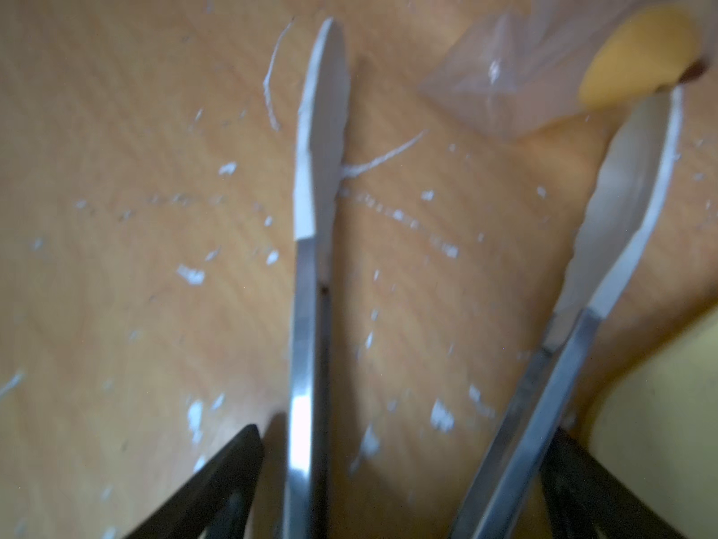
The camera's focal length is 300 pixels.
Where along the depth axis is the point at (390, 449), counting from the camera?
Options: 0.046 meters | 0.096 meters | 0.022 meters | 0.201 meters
0.096 meters
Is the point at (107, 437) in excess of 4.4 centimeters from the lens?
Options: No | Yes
Yes
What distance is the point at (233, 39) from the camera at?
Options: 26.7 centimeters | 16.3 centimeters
16.3 centimeters
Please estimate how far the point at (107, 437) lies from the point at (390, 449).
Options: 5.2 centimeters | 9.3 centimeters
9.3 centimeters
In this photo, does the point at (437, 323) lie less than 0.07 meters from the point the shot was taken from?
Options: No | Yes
No
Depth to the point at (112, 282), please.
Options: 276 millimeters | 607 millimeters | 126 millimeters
126 millimeters
